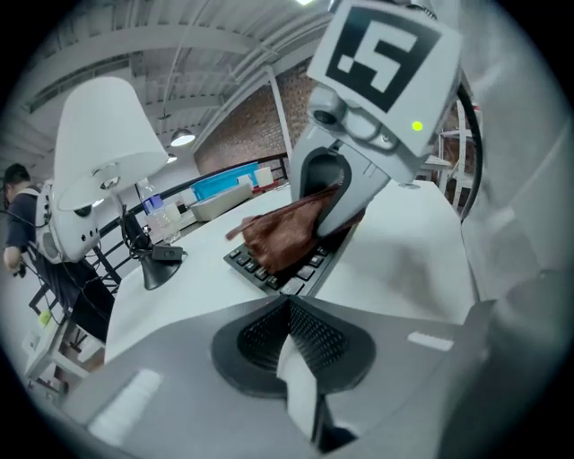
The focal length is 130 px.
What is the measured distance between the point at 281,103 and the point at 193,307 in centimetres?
280.0

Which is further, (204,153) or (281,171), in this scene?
(204,153)

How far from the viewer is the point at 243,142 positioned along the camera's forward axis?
9.388 ft

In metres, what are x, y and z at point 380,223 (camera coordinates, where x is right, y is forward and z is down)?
(0.154, 0.197, -0.009)

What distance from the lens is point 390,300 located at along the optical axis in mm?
95

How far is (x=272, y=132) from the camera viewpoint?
227.6cm

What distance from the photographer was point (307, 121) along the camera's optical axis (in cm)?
175.8

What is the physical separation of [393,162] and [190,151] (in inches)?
262.11

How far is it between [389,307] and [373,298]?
0.65 inches

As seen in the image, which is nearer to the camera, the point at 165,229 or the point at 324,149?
the point at 324,149

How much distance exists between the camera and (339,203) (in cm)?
12.0

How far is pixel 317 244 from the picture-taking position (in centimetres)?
16.2

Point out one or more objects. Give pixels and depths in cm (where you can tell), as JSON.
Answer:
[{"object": "cloth", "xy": [282, 235], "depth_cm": 12.6}, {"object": "domed lamp", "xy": [103, 143]}]

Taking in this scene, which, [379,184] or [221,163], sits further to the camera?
[221,163]

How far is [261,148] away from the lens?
2626 mm

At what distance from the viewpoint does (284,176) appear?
7.839 feet

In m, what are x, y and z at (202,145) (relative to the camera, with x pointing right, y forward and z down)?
(-3.175, 4.117, -3.147)

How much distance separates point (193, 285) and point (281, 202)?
0.310 m
